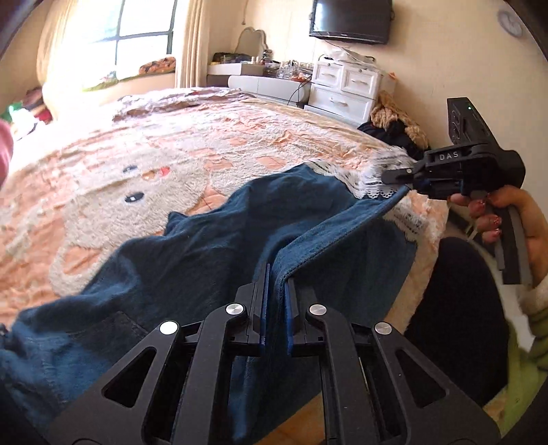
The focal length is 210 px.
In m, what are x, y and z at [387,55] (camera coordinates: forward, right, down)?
(1.085, 0.879, -1.269)

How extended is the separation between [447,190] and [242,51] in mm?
3197

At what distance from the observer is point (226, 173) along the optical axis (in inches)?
12.57

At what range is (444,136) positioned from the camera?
104.9cm

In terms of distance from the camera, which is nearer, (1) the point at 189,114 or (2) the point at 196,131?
(2) the point at 196,131

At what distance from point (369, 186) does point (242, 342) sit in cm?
23.8

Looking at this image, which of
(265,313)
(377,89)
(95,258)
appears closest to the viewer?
(265,313)

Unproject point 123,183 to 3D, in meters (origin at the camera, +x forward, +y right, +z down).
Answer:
(0.274, -0.241, -0.057)

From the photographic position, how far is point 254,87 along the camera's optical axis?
178.3 cm

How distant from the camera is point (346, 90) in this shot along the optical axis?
119.9 centimetres

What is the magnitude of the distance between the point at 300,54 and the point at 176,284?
7.675 ft

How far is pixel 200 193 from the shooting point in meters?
0.270

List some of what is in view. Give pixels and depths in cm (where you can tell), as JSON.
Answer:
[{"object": "blue denim pants", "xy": [212, 253], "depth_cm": 14.0}, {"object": "wall-mounted television", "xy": [349, 17]}]

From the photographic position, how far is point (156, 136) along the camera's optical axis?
448 millimetres

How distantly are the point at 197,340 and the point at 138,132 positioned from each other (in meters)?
0.616

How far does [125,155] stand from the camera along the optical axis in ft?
1.186

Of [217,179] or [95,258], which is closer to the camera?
[95,258]

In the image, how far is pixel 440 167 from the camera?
6.36 inches
